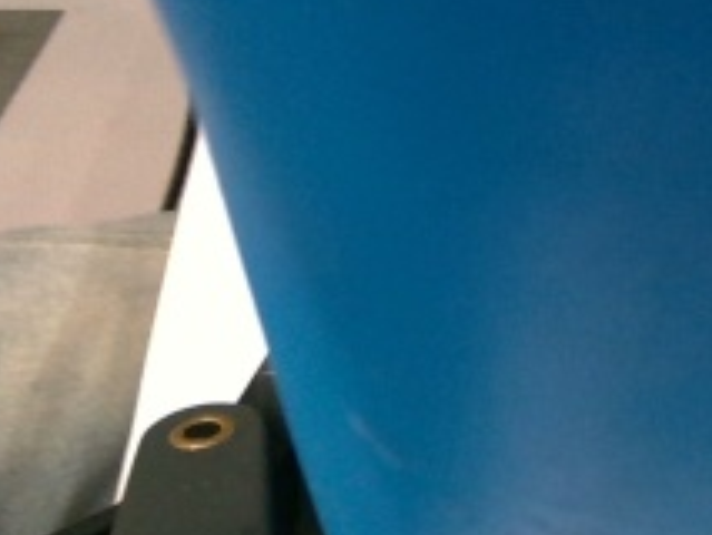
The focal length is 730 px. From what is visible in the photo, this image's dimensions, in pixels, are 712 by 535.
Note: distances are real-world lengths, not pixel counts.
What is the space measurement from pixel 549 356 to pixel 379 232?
0.014 meters

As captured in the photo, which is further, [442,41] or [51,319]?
[51,319]

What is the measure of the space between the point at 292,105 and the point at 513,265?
17mm

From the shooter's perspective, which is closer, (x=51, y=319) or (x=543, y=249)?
(x=543, y=249)

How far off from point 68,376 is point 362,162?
15.33 inches

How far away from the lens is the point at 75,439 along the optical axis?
15.57 inches

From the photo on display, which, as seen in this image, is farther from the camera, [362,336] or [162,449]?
[162,449]

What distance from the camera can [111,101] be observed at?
1428 millimetres

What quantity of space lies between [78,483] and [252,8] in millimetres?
394

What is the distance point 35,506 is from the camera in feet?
1.270

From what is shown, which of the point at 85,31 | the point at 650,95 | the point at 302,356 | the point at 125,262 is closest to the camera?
the point at 650,95

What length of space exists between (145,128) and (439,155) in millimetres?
1401

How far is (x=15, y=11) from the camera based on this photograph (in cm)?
164.8

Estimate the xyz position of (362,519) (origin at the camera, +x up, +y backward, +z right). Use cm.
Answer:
(-2.4, -7.1, 0.1)

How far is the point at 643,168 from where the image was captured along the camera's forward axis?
0.039 m

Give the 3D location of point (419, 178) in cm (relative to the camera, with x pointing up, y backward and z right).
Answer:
(0.5, -4.4, 0.4)

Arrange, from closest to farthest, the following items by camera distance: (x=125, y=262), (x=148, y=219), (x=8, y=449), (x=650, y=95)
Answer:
1. (x=650, y=95)
2. (x=8, y=449)
3. (x=125, y=262)
4. (x=148, y=219)

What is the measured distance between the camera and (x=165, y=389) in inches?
9.90

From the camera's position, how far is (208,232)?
298 mm

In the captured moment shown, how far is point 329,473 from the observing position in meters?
0.069

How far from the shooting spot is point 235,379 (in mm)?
251

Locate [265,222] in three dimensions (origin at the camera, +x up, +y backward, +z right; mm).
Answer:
(3, -53, -6)

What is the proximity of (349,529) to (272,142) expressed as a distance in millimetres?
43
